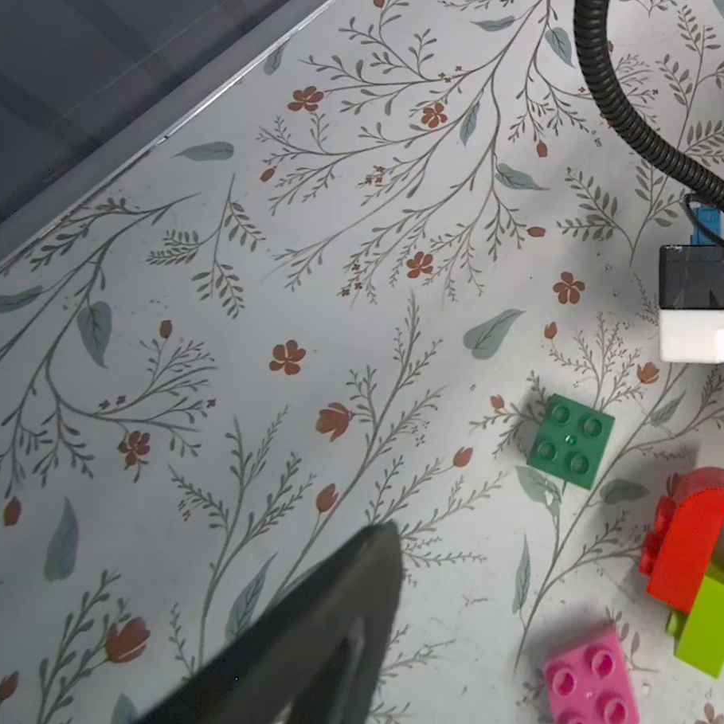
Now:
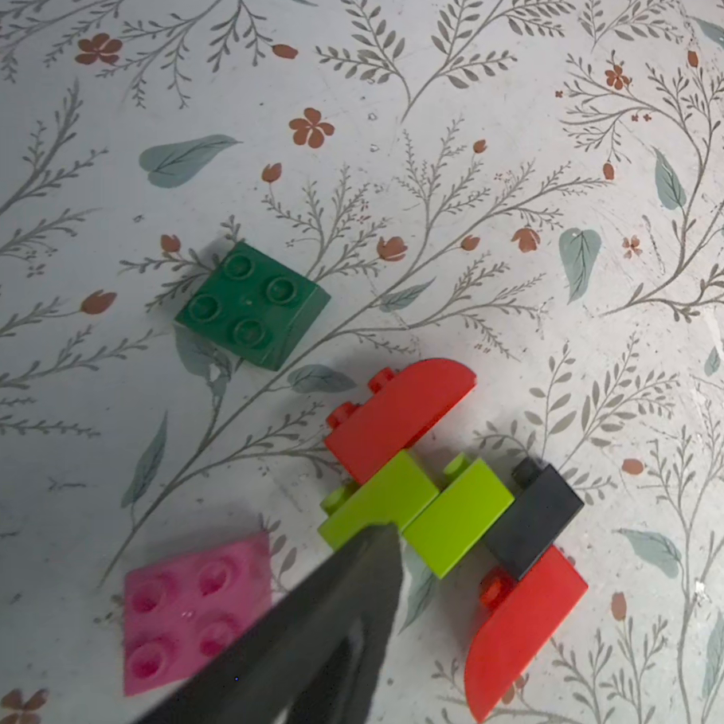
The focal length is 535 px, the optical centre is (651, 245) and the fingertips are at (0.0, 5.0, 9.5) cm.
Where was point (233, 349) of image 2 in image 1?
[566, 478]
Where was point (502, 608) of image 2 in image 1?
out of view
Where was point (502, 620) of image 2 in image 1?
out of view
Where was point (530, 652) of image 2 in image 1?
out of view
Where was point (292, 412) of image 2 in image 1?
[609, 521]
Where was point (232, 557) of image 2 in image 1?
[606, 645]
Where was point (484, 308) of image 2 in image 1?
out of view
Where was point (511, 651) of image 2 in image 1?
out of view
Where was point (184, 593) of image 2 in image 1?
[585, 677]
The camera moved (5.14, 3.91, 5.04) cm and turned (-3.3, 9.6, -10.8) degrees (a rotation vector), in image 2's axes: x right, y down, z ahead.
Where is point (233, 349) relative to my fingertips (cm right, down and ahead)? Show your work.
In image 1: (566, 478)
Lens distortion: small
With the camera's turn undone = (566, 478) rotated by (3.3, -9.6, 10.8) degrees = (433, 424)
Disparity in x = 433 - 233 = 200 px
Pixels from centre = 433 - 651 = -218 px
Depth = (focal length * move right - pixels from centre * move ahead) / disparity = (535 * 5.14 - (-218) * 5.04) / 200 = (2749.9 - (-1098.72)) / 200 = 3848.62 / 200 = 19.2 cm
Right of the camera ≈ -15.1 cm
Down from the camera ≈ 3.5 cm
From the fingertips = (right, down, depth) - fingertips = (-15.1, 3.5, 19.2) - (0.0, 5.0, 9.5) = (-15.1, -1.5, 9.7) cm
Would the fingertips close on that exact spot? no
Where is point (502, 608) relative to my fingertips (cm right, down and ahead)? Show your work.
In image 1: out of view, so can't triangulate
Depth by eye ≈ 17.6 cm
Right of the camera ≈ -4.9 cm
Down from the camera ≈ 11.2 cm
From the fingertips = (right, down, depth) - fingertips = (-4.9, 11.2, 17.6) - (0.0, 5.0, 9.5) = (-4.9, 6.2, 8.1) cm
Would the fingertips close on that exact spot? no
